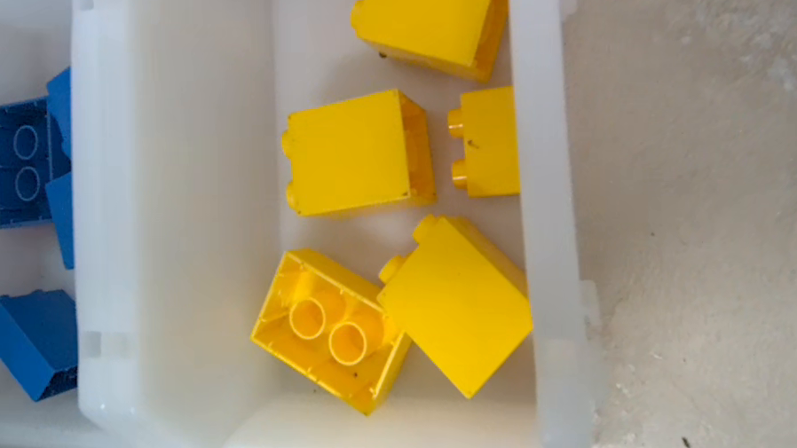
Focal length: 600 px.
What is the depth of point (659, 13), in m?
0.19
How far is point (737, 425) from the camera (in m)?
0.18
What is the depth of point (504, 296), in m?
0.17
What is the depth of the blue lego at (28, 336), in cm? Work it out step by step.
Real span ~ 4.0 cm
Edges: (27, 294), (32, 400)
Apparent span = sqrt((32 - 27)**2 + (400 - 294)**2) = 106 px
Depth = focal length * real span / apparent span = 600 * 4.0 / 106 = 22.6 cm
